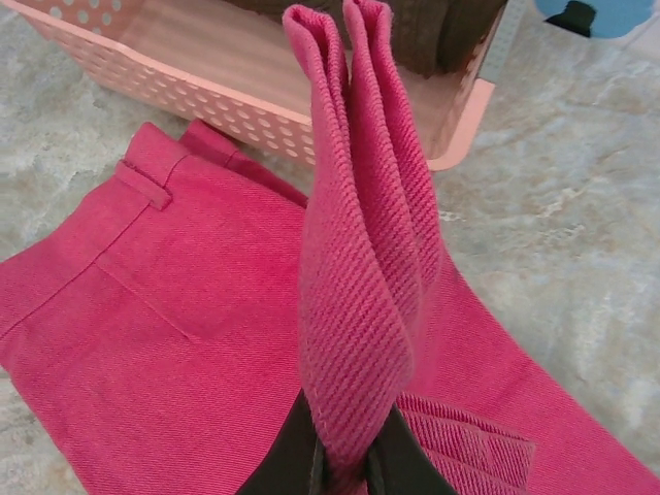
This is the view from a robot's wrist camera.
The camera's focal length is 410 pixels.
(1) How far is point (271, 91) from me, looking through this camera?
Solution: 12.5 inches
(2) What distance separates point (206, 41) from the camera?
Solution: 12.8 inches
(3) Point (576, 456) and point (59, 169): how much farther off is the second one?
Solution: 2.3 inches
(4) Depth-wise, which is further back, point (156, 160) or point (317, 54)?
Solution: point (156, 160)
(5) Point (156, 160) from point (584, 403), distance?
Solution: 12.8 inches
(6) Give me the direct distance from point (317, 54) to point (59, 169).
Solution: 11.8 inches
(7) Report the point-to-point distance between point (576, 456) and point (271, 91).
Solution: 12.8 inches
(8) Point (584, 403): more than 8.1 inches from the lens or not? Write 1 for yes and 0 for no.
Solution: 1
